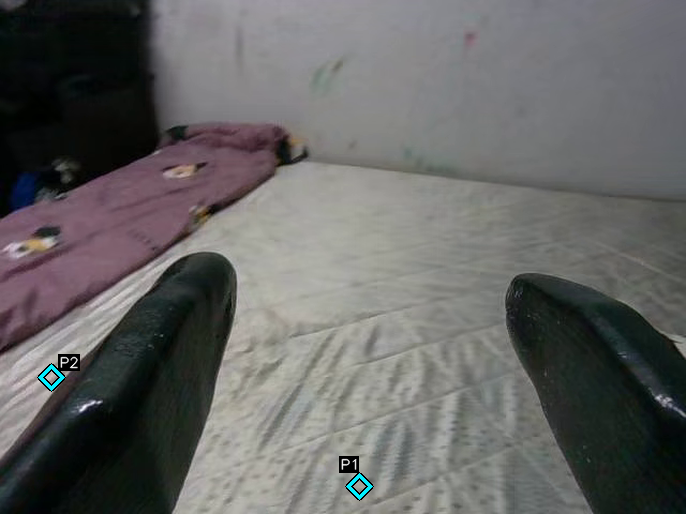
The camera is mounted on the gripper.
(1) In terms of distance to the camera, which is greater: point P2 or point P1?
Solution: point P2
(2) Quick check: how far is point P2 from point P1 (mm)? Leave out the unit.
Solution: 455
